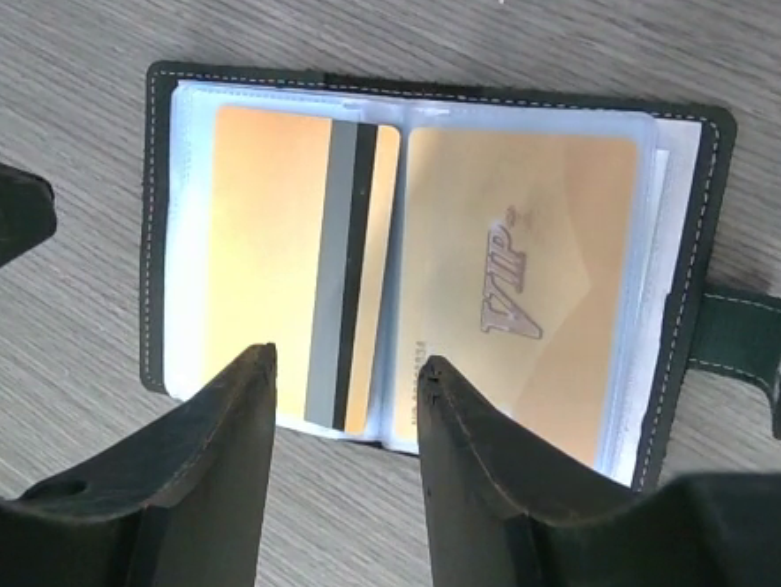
[request] Which way should the card holder at (748,338) slide to reach the farther side edge of the photo, left or right?
[reply] left
[request] If horizontal pixel positions are counted from the image's left edge, is the yellowish-orange card marked VIP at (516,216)'s value larger or smaller than the gripper's?
[reply] larger
[request] Within the frame, could more equal-width items be lined up side by side to the left of the yellowish-orange card marked VIP than to its right?
[reply] yes
